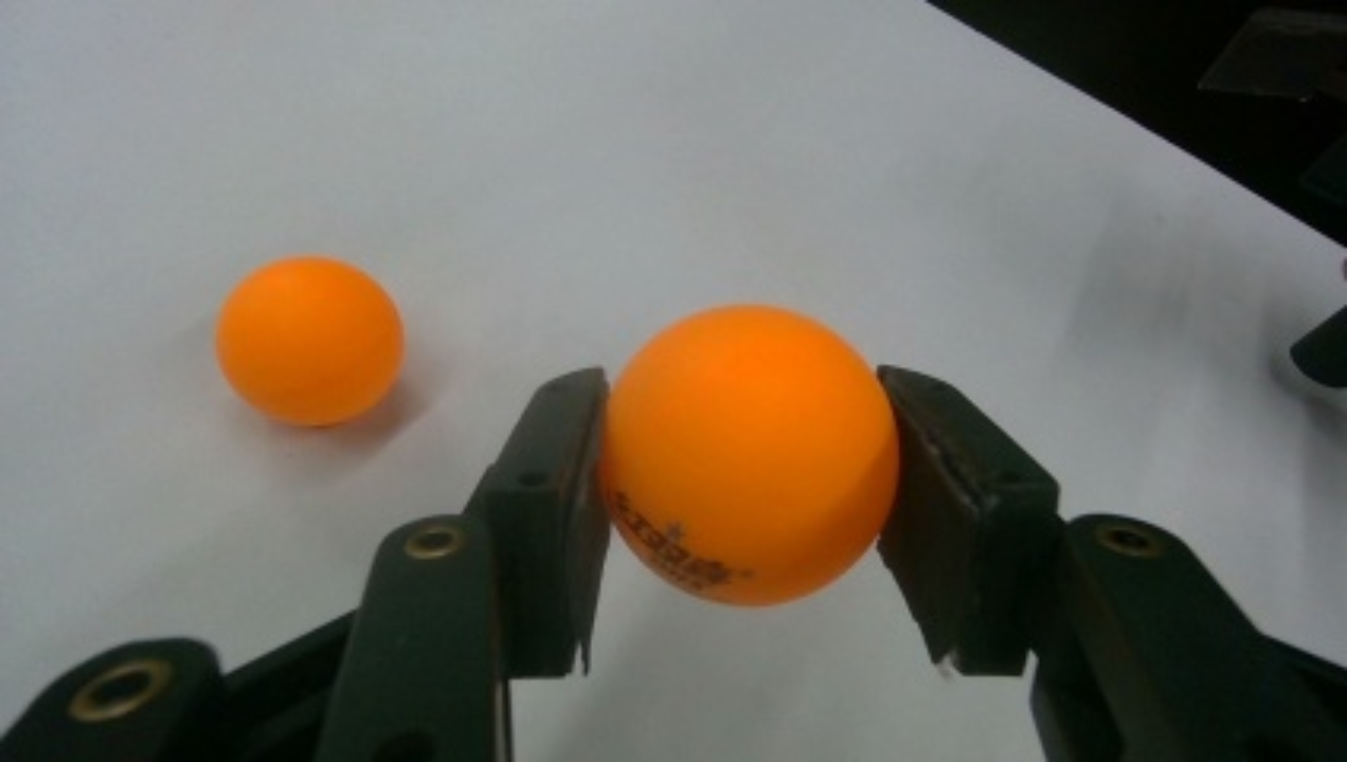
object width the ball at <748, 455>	32 mm.
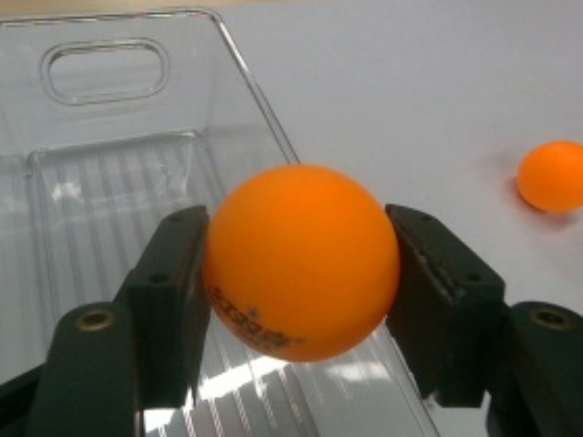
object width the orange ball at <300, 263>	33 mm.
